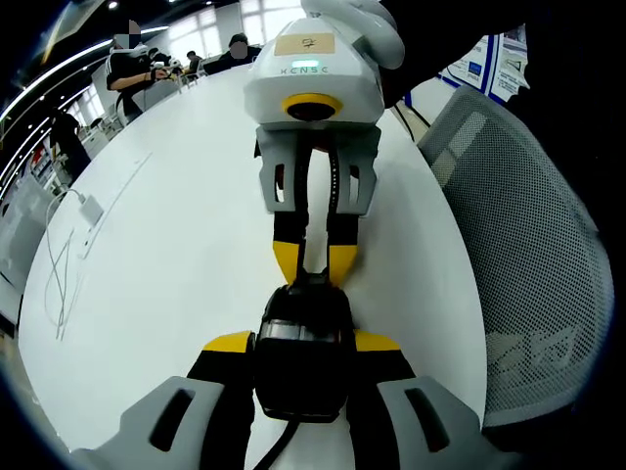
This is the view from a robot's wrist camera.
Depth reading at the spot at [143, 267], in centimeters? Number only. -> 19.7
What's the range from the camera to the spot at [404, 208], in centimeters? Number only. -> 23.4
Estimate the true distance between the spot at [143, 267] and the spot at [454, 136]. [centimeters] Number only. -> 48.9
Compute the depth of the spot at [359, 227] in camera coordinates. [centimeters] Number only. -> 22.1
What is the distance between the camera and the spot at [454, 136], in centimeters? Number only. -> 24.4
Give me the range from the camera to the spot at [280, 182]. [centimeters] Number only. -> 15.2
How far does the spot at [275, 168] lie from the point of view of this shot, in centimeters? Number only. -> 14.1
